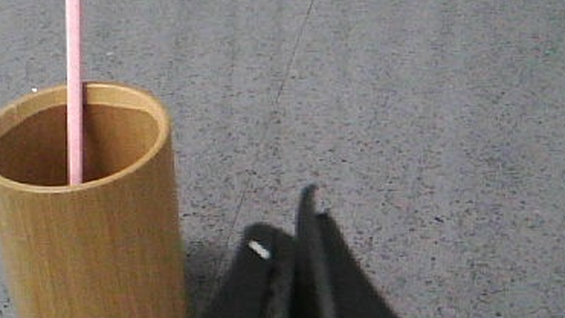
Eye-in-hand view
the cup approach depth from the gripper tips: 16.4 cm
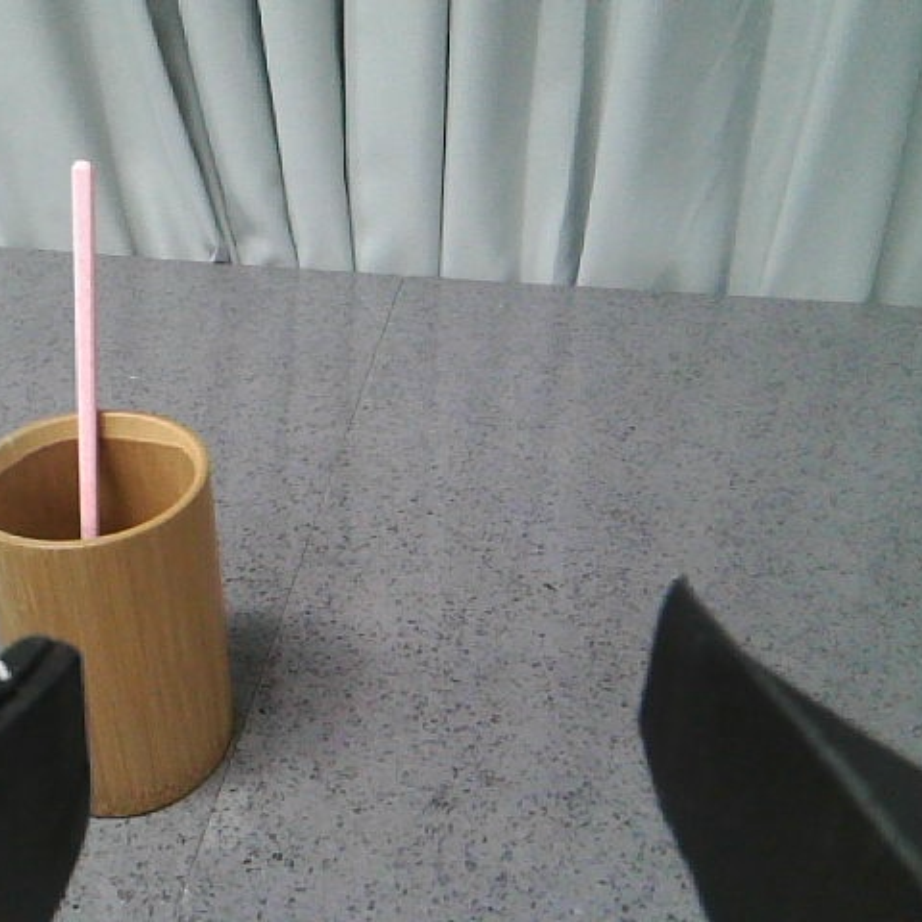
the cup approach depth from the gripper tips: 16.8 cm
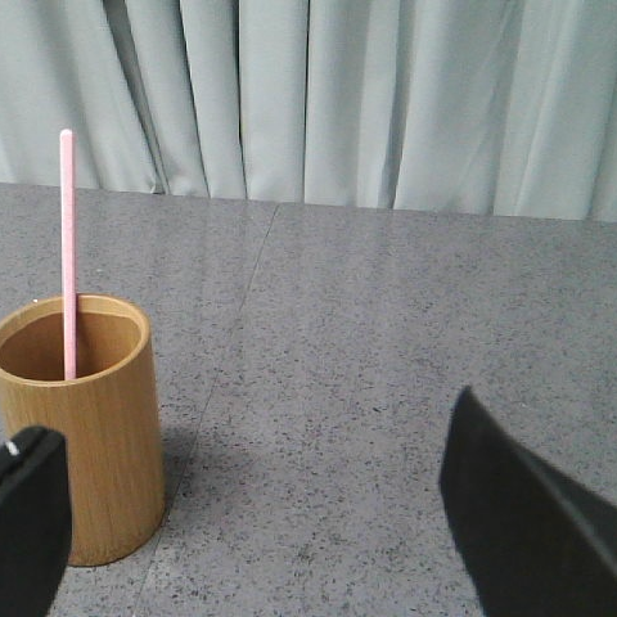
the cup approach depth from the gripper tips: 16.8 cm
